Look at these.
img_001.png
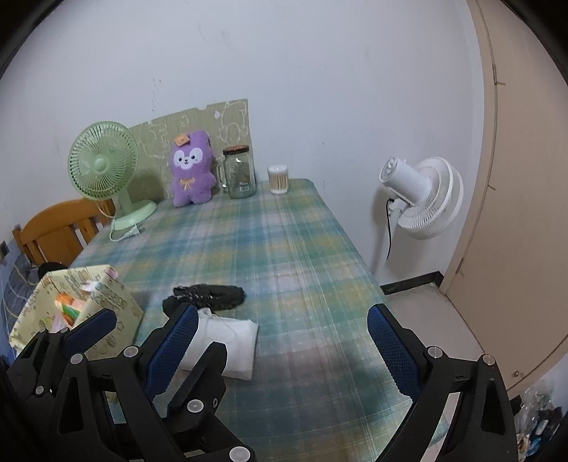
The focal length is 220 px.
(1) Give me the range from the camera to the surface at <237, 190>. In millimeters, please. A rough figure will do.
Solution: about 579 millimetres
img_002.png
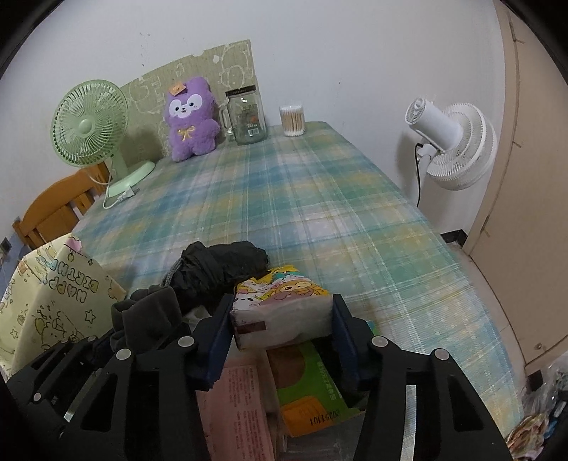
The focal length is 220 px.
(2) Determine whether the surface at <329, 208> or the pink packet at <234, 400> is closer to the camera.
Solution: the pink packet at <234, 400>
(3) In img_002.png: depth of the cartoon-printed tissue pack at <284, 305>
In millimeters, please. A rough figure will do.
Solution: about 103 millimetres
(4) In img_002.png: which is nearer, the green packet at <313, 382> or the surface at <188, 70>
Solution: the green packet at <313, 382>
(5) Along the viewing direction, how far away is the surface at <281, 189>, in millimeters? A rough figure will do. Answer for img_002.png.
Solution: about 297 millimetres
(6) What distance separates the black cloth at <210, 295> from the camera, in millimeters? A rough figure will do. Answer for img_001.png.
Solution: about 255 millimetres
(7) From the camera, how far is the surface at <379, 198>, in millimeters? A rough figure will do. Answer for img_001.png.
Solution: about 789 millimetres
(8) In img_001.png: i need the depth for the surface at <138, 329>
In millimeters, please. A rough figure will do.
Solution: about 252 millimetres
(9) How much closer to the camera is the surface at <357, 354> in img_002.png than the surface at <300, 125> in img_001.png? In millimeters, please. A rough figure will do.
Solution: 541 millimetres
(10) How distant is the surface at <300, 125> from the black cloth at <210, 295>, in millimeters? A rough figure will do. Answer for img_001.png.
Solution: about 581 millimetres
